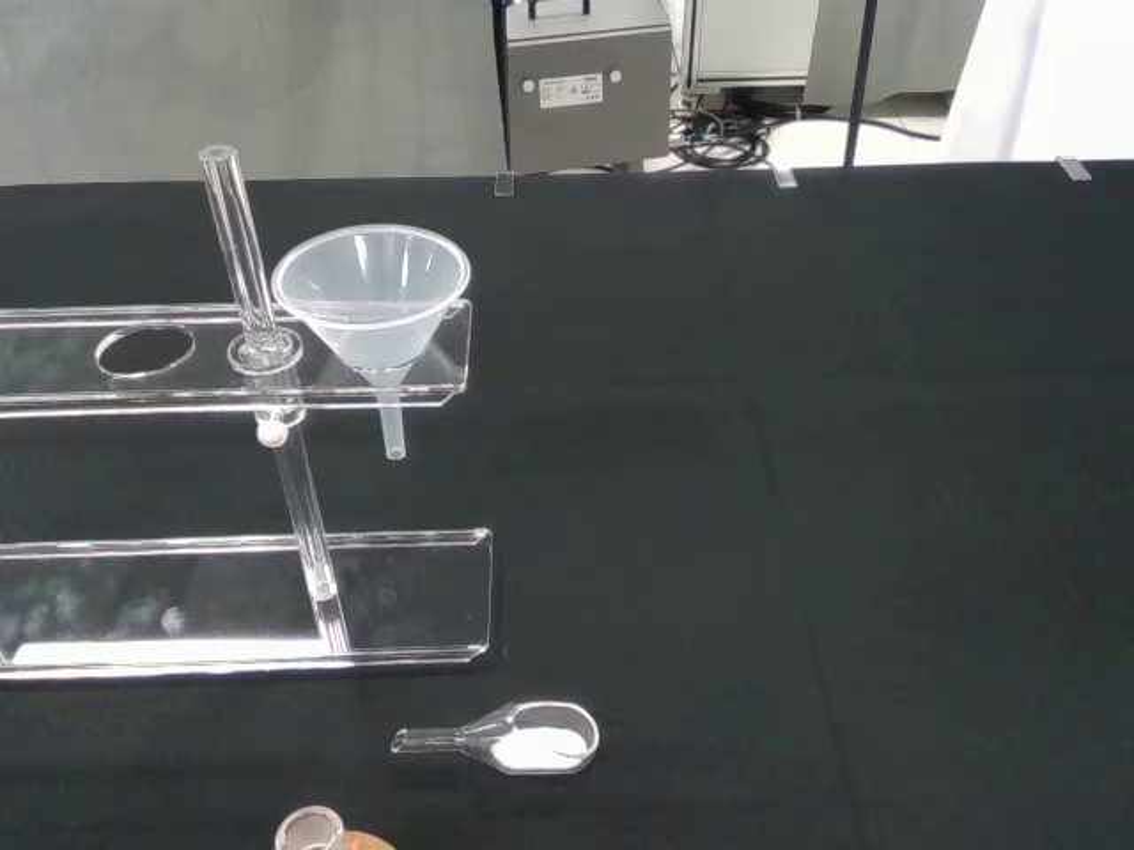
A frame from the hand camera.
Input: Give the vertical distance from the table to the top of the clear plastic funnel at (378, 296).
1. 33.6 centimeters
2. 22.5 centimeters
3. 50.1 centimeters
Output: 2. 22.5 centimeters
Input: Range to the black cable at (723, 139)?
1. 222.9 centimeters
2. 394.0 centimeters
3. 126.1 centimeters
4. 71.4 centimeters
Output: 1. 222.9 centimeters
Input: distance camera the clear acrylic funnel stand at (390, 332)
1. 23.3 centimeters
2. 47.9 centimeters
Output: 2. 47.9 centimeters
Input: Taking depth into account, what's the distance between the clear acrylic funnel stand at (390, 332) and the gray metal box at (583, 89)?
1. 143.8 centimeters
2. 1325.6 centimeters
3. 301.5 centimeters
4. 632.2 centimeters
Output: 1. 143.8 centimeters
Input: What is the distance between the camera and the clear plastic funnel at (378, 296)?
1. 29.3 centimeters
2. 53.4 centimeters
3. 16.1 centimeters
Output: 2. 53.4 centimeters
